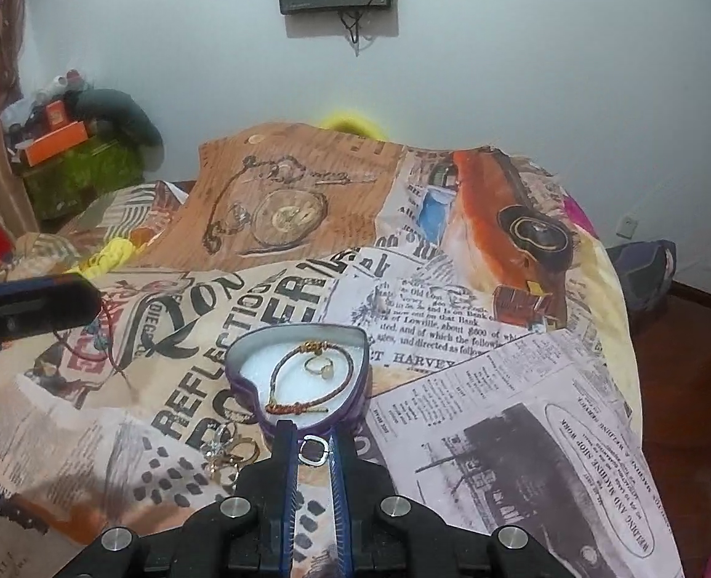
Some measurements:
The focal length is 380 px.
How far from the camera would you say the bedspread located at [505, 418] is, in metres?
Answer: The camera is 0.23 metres from the bedspread located at [505, 418].
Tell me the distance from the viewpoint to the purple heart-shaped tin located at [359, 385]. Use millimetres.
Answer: Close to 234 millimetres.
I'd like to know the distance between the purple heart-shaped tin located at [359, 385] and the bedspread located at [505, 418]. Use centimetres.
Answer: Close to 10 centimetres.
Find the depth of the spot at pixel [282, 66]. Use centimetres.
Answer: I'd estimate 128 centimetres.
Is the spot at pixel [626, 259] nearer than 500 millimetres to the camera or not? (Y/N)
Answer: N
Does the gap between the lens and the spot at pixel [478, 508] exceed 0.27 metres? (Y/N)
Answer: N
